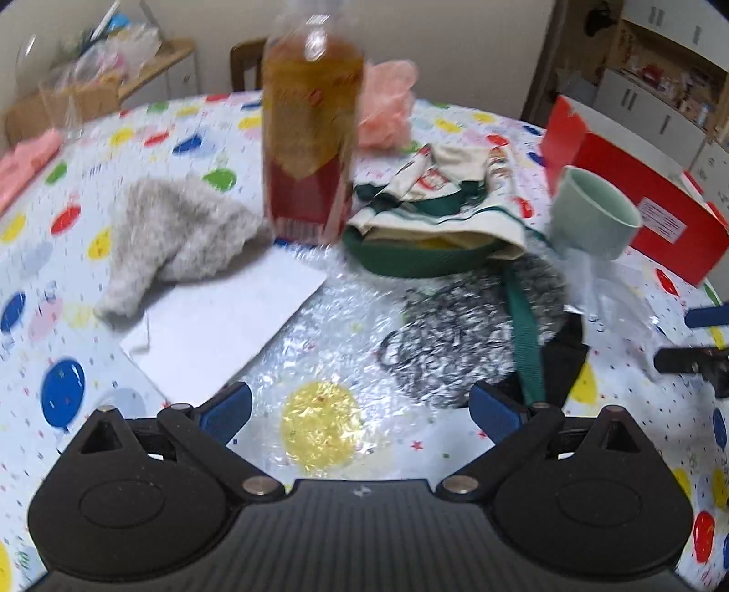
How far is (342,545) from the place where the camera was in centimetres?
4.3

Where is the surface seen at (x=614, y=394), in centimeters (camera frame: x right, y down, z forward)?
(19.2, 7.0, 19.9)

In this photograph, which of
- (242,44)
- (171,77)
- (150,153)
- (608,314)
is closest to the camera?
(608,314)

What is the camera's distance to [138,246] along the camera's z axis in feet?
0.624

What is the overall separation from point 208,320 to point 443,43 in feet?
4.091

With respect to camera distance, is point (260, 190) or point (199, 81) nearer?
point (260, 190)

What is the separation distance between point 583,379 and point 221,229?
0.893ft

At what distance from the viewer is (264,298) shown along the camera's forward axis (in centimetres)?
21.4

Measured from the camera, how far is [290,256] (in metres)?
0.238

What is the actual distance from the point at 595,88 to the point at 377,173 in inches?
107.99

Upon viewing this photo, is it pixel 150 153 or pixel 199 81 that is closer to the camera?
pixel 150 153

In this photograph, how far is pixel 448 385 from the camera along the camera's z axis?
0.193m

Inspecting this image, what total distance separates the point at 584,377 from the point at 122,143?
1.986 feet

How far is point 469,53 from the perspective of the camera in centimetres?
96.2

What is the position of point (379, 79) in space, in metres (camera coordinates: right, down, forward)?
(0.021, -0.255, 0.327)

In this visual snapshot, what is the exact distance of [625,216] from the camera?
0.253 m

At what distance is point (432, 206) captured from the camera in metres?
0.259

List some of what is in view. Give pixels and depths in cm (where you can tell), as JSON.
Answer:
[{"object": "tea bottle", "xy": [310, 137], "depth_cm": 18.8}, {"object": "grey fluffy cloth", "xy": [182, 232], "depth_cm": 20.2}, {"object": "pink mesh pouf", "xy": [387, 109]}]
